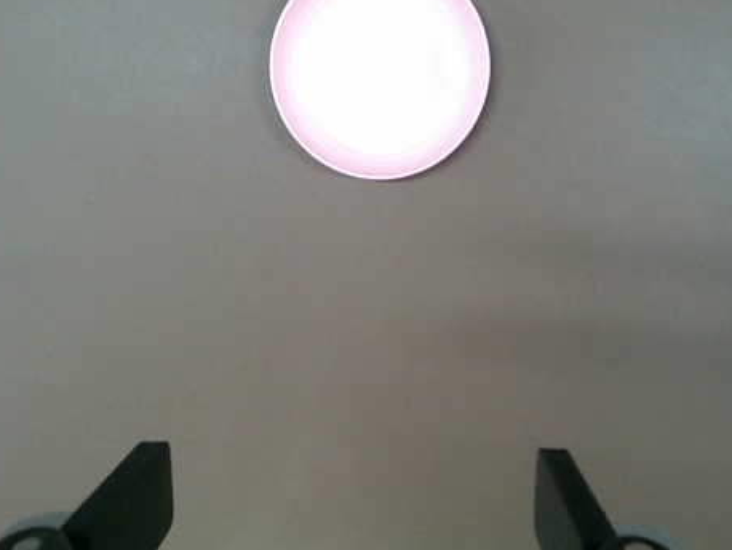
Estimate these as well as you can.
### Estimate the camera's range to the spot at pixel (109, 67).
58.4 cm

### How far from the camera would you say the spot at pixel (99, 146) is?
60.1 cm

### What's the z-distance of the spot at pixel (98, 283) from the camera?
63.3 cm

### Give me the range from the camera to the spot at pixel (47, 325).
64.6 cm

